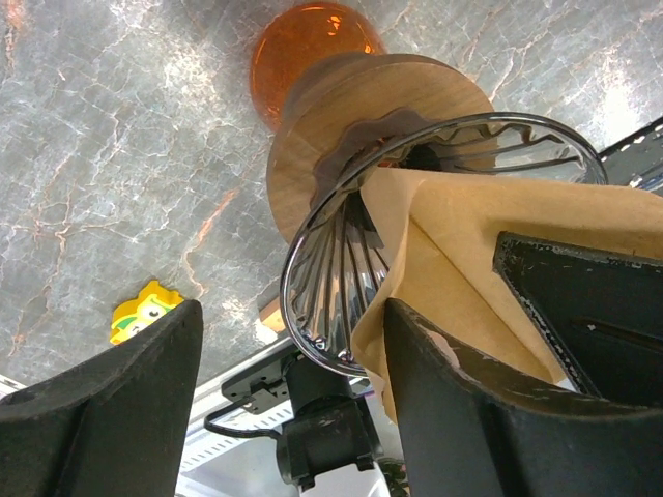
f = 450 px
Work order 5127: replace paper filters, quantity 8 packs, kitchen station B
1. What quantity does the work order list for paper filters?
8 packs
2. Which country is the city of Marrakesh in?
Marrakesh is in Morocco.
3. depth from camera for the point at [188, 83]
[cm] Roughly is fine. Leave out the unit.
28
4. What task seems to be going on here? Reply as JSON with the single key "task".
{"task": "handling a brown paper filter in the top of a glass pour-over coffee maker"}
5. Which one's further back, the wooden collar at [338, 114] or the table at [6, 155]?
table
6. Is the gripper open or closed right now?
The gripper is open, with a wide gap between its two dark fingers.
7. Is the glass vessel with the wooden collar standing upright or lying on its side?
Standing upright
